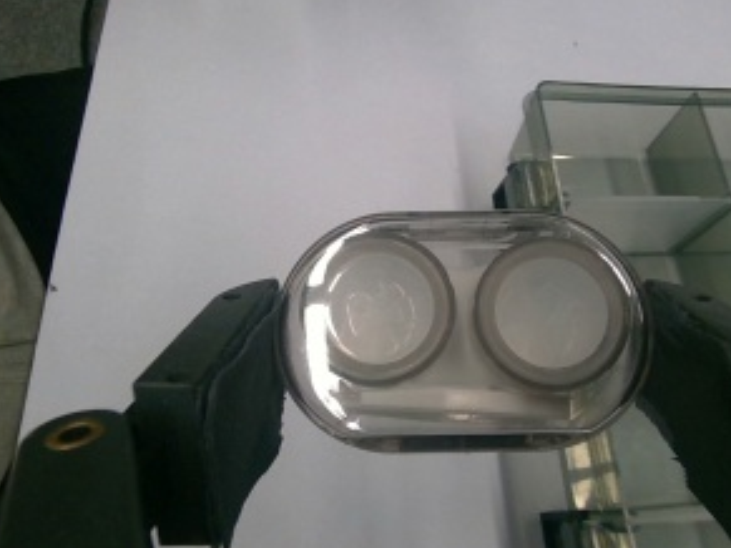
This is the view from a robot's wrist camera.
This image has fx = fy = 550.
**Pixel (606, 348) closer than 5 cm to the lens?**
No.

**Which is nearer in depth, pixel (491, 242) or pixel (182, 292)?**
The closer one is pixel (491, 242).

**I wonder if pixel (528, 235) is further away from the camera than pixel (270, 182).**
No.

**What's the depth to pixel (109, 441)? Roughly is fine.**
Its depth is about 6 cm.

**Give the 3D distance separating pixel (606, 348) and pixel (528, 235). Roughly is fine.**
Roughly 2 cm.

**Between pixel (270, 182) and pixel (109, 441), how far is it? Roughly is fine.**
They're about 17 cm apart.

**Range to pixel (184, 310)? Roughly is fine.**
It's 20 cm away.

